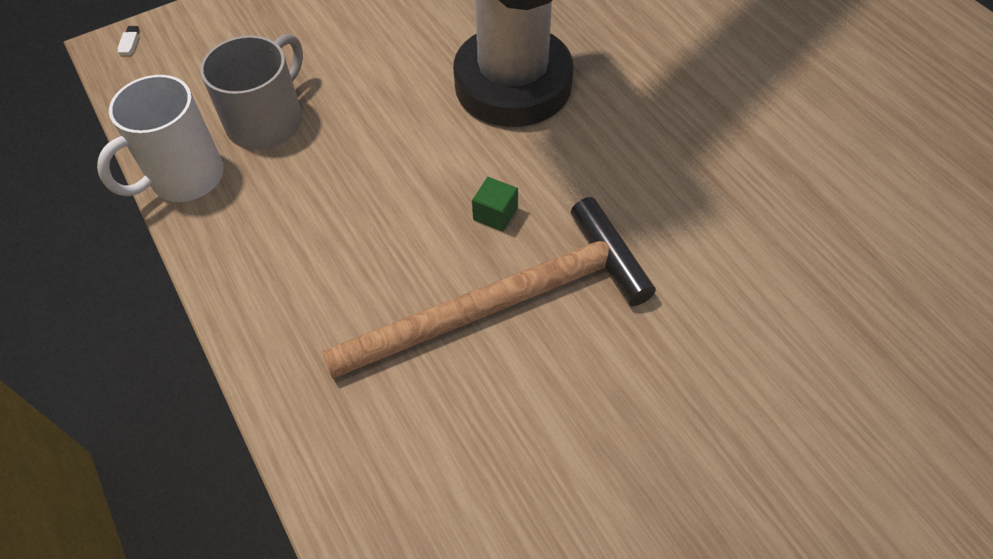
<question>From where this photo was taken, how far away is the spot at pixel (x=435, y=311), in meters?</question>
<answer>0.682</answer>
<question>Depth reading at the mug at (x=262, y=105), in meters?</question>
<answer>0.774</answer>
<question>So how far away from us is the hammer at (x=505, y=293) in this picture, in meters?</question>
<answer>0.693</answer>
<question>How far back from the lens is the spot at pixel (x=771, y=151), in meters?</question>
<answer>0.807</answer>
<question>Of the spot at pixel (x=669, y=538) and the USB stick at (x=128, y=41), is the latter farther from the camera? Write 1 for yes and 0 for no.</question>
<answer>1</answer>
<question>What depth does the camera see the spot at pixel (x=835, y=142) at, in meters?</question>
<answer>0.812</answer>
